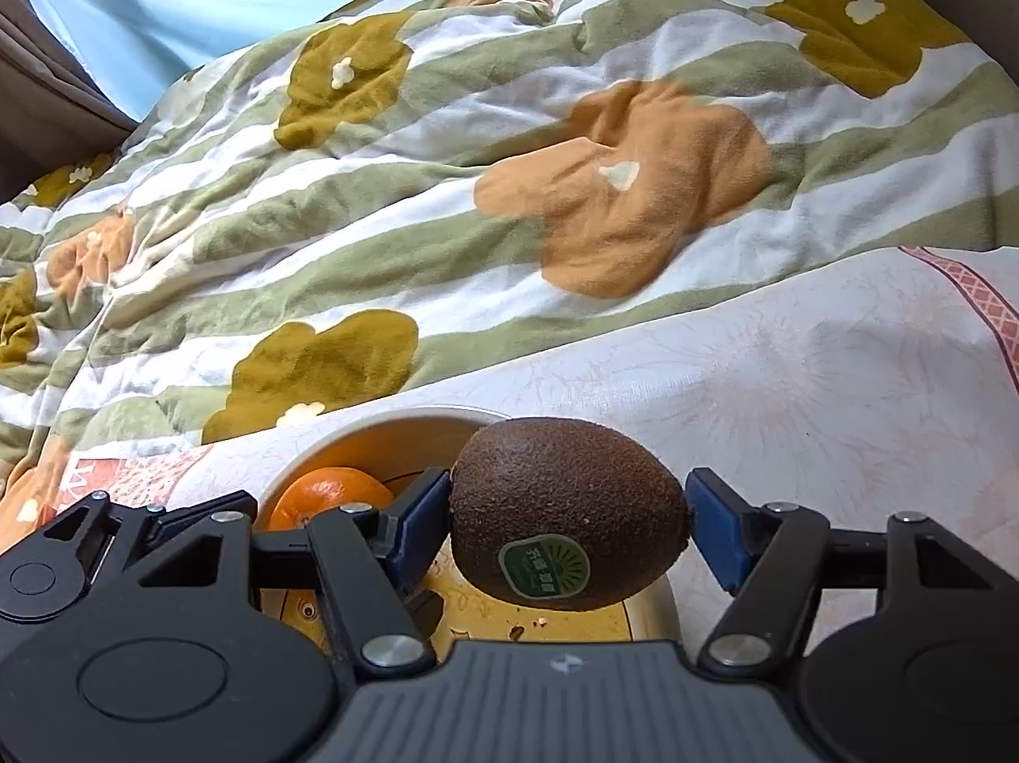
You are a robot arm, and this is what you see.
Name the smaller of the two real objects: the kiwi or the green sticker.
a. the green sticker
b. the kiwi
a.
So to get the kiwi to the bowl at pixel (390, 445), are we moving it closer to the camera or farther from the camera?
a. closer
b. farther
b.
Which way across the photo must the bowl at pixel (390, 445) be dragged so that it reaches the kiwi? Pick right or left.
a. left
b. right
b.
